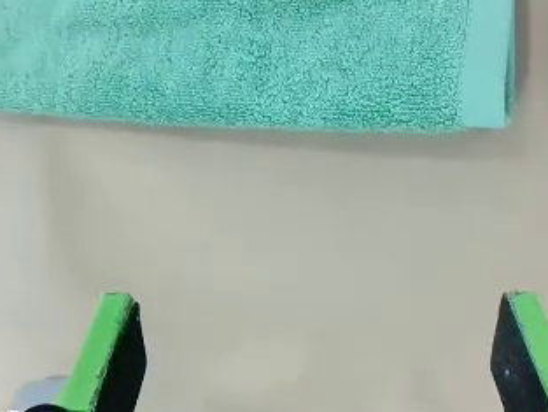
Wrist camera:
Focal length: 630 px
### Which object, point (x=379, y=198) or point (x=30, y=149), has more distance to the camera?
point (x=30, y=149)

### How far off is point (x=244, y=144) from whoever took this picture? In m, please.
roughly 0.317 meters

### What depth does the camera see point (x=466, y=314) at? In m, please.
roughly 0.299 meters

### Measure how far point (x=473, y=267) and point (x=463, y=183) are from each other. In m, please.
roughly 0.043 meters

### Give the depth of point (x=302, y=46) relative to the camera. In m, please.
roughly 0.279 meters

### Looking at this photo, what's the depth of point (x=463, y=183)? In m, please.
roughly 0.275 meters

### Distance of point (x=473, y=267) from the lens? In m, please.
roughly 0.288 meters

